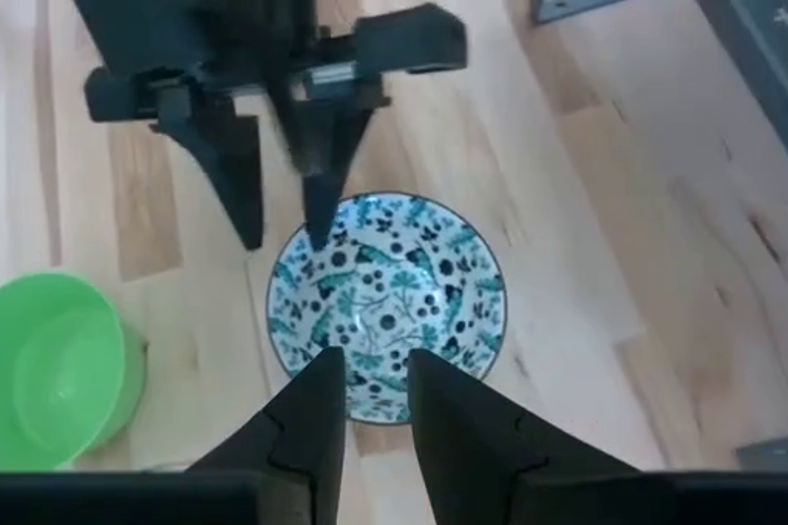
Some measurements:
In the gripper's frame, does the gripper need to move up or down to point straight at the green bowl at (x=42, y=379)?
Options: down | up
down
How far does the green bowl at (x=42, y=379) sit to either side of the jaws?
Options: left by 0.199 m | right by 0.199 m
left by 0.199 m
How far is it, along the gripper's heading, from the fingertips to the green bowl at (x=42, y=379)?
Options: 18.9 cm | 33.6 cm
18.9 cm
